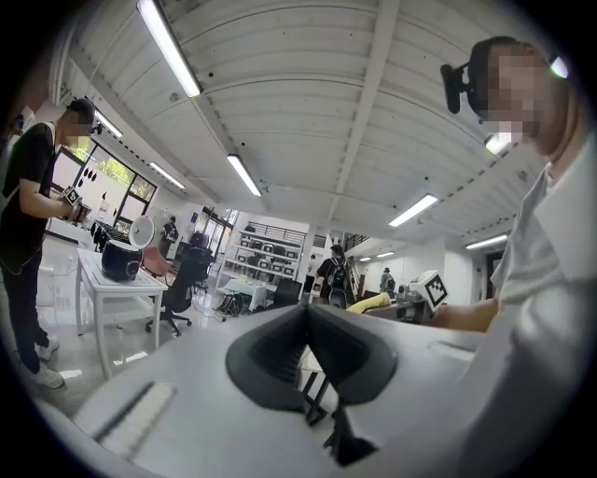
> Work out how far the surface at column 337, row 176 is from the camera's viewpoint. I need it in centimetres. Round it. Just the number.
234
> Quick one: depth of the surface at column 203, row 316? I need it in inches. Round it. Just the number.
76
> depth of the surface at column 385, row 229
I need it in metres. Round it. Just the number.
3.84
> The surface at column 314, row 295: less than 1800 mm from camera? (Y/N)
N.
